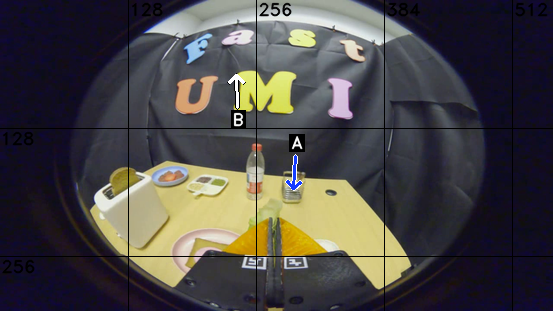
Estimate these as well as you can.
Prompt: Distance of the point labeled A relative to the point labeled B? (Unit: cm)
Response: 83.9

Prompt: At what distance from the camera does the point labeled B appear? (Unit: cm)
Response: 70.8

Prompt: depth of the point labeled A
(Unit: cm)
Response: 50.9

